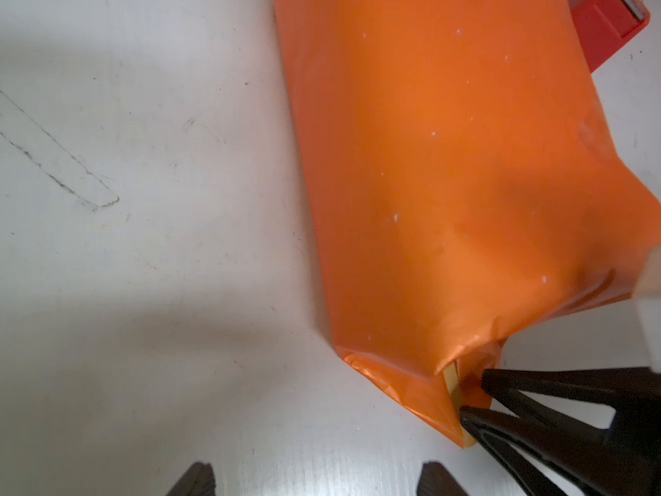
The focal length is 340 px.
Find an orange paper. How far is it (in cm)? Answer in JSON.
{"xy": [488, 223], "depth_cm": 12.1}
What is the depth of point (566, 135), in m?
0.14
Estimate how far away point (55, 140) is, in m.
0.14
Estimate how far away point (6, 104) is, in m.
0.14
